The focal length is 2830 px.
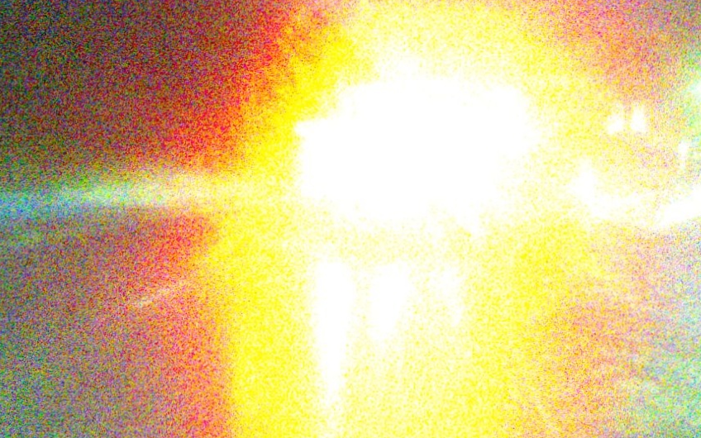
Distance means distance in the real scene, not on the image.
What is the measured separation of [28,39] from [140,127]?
7.58m

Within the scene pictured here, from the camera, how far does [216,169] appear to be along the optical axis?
6255 cm

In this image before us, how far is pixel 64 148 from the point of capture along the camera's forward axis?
5197 cm

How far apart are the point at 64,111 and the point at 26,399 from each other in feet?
122

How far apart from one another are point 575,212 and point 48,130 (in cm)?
2067

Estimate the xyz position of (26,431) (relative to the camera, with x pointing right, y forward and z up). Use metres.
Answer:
(-1.65, 14.43, -1.08)

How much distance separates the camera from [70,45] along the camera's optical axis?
5177cm

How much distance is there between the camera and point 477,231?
33641mm

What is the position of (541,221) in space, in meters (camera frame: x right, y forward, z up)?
(2.26, 33.65, -0.03)

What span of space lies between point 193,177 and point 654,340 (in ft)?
142

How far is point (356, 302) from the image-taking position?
33770 mm

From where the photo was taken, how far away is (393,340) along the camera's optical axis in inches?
1322

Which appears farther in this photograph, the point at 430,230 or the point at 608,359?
the point at 430,230

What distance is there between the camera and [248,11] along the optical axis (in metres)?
66.8

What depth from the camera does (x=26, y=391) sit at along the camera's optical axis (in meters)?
15.3

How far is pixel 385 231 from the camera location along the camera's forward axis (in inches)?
1323

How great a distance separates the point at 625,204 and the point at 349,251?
334cm

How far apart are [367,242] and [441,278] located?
1002mm

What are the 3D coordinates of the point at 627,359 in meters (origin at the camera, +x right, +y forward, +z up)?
(1.67, 17.15, -0.84)
